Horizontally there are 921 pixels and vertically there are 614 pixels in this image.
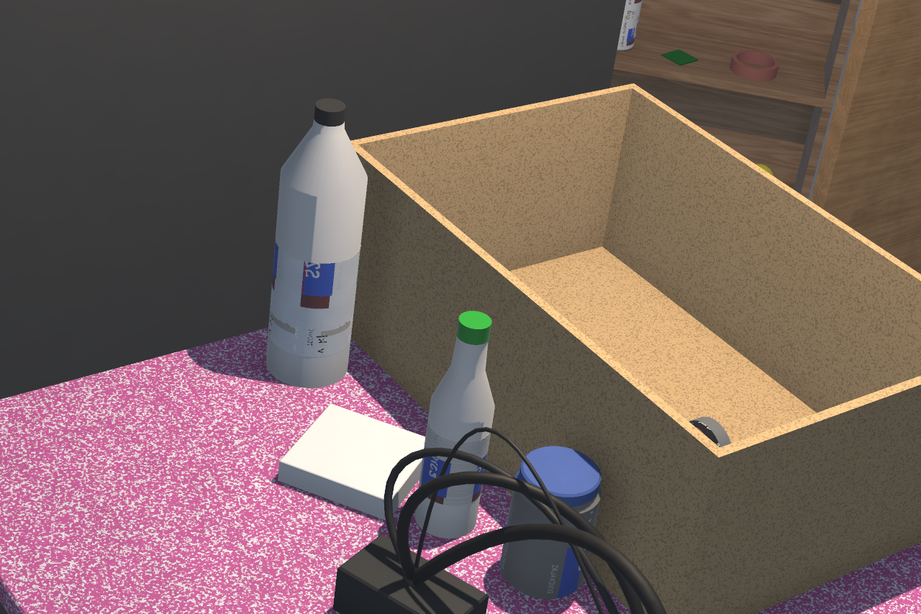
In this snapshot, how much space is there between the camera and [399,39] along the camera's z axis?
226.1 centimetres

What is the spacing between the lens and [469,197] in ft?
6.597

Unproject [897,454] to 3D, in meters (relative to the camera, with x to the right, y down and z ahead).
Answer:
(0.408, 0.138, 1.655)

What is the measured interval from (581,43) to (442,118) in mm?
237

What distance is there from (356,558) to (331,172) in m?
0.398

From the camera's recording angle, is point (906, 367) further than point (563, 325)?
Yes

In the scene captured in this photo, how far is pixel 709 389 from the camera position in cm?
195.4

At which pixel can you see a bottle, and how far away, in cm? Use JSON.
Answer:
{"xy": [316, 254], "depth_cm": 178.1}

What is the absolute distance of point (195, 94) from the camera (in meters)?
2.117

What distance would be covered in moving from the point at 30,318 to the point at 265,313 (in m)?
0.343

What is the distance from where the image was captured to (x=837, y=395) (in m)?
1.907

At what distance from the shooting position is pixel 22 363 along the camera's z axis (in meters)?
2.171

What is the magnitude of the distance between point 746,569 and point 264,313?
952 millimetres

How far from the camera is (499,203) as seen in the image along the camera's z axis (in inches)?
80.49

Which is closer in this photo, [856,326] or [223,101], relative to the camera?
[856,326]

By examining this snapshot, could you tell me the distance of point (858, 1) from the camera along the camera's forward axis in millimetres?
3309

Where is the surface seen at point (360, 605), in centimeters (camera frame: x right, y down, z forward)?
(-8.9, 26.3, 156.2)
